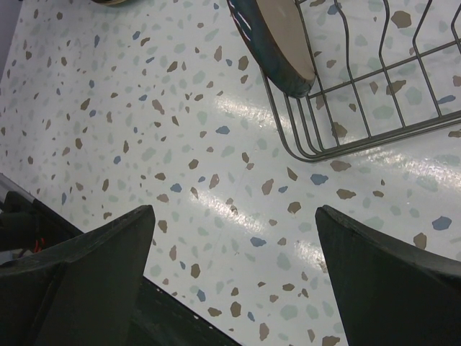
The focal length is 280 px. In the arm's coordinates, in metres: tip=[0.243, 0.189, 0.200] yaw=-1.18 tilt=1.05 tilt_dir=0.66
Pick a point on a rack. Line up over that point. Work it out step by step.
Rack: pixel (305, 130)
Spot straight below the gripper: (305, 211)
Offset right in the picture ~ 0.003 m
Offset up in the picture ~ 0.091 m
Picture right, in the arm's axes = (cos(yaw), sin(yaw)) = (cos(-1.18), sin(-1.18)) = (0.381, -0.925)
Picture up, in the arm's axes = (-sin(yaw), cos(yaw)) = (0.925, 0.381)
Move = offset right * picture right + offset up * picture up = 0.003 * (0.381, -0.925) + 0.091 * (0.925, 0.381) = (0.085, 0.032) m
Target = tip + move = (0.243, 0.189) + (0.085, 0.032) = (0.328, 0.221) m
Length of the move = sqrt(0.085**2 + 0.032**2) = 0.091 m
Already lined up (within 0.02 m)? 0.091 >= 0.02, so no
